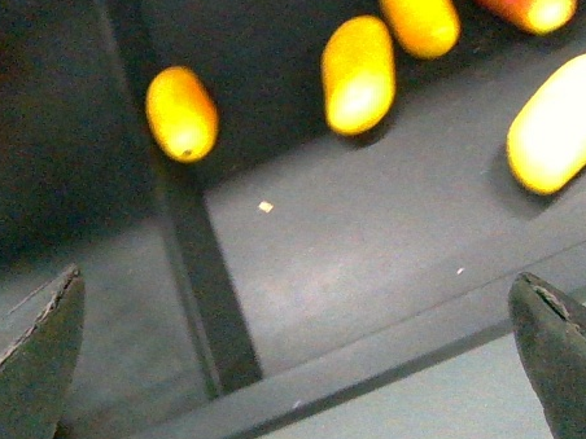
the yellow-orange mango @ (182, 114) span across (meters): 0.071
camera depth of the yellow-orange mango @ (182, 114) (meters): 0.513
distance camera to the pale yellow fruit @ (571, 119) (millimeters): 387
